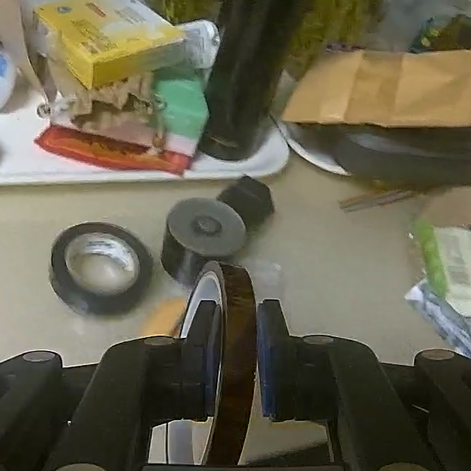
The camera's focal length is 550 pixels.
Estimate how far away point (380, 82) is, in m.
0.512
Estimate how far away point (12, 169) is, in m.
0.437
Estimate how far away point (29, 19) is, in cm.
45.0
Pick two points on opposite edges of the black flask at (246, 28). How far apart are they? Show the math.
True size: about 6.3 cm
Endpoints: (222, 18), (289, 46)
Size in pixels = sqrt((289 - 222)^2 + (46 - 18)^2) = 73 px
